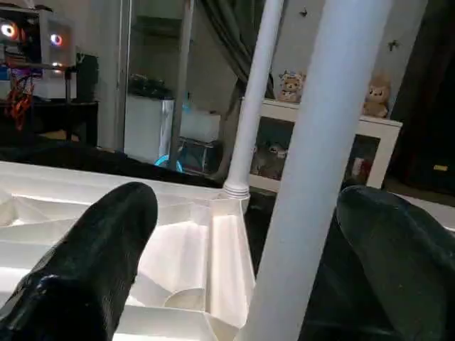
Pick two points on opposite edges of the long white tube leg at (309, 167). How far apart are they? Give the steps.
True size: about 2.7 cm
Edges: (286, 161), (342, 177)
Apparent size = sqrt((342 - 286)^2 + (177 - 161)^2) = 58 px
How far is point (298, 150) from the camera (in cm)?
13.4
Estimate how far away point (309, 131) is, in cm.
12.9
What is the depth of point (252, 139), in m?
0.47
